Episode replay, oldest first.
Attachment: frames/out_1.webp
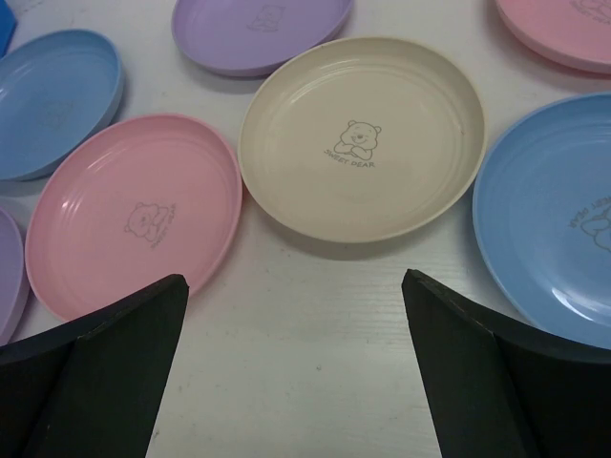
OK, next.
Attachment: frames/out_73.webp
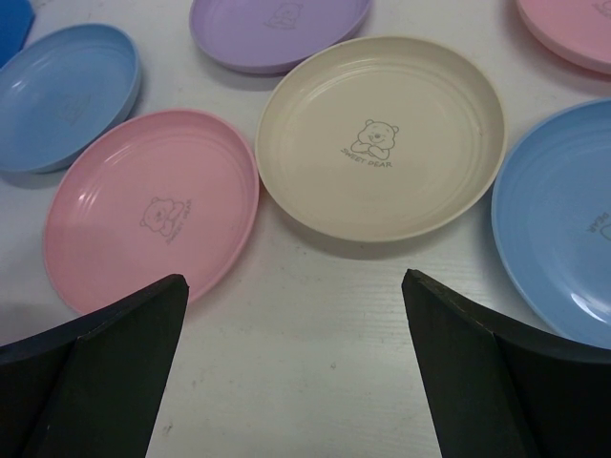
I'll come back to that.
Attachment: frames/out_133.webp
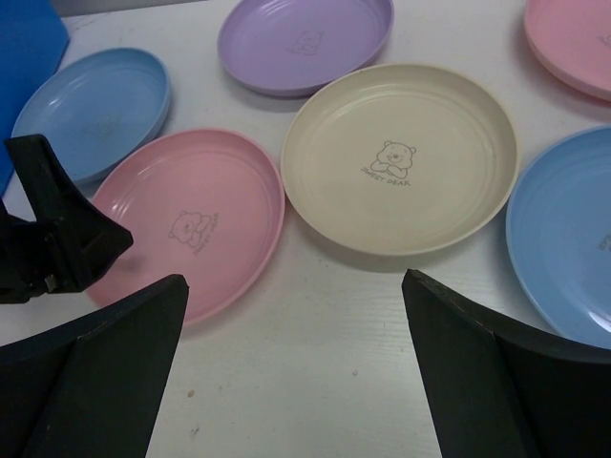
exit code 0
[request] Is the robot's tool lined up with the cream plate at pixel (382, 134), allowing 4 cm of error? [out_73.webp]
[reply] No
